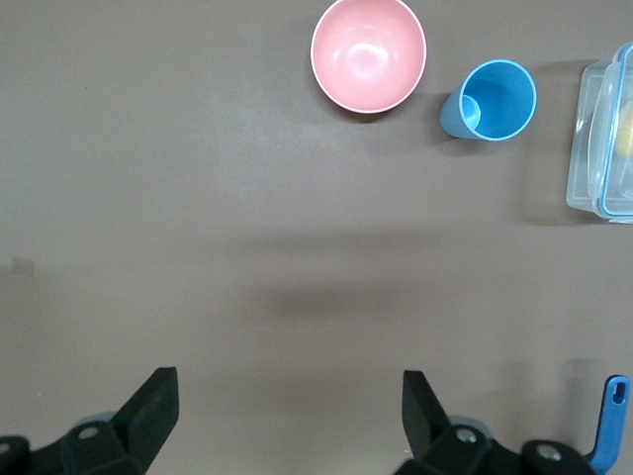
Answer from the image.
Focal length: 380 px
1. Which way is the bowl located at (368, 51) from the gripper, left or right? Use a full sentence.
With the gripper as reference, the bowl located at (368, 51) sits to the right.
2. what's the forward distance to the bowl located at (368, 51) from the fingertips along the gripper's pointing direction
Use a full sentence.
Projected onto the approach axis, the distance from the fingertips to the bowl located at (368, 51) comes to 13.6 inches.
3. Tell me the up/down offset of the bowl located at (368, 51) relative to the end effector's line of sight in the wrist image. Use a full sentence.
Measured in the wrist cam image, the bowl located at (368, 51)'s vertical distance from the end effector's aim line is 10.1 inches up.
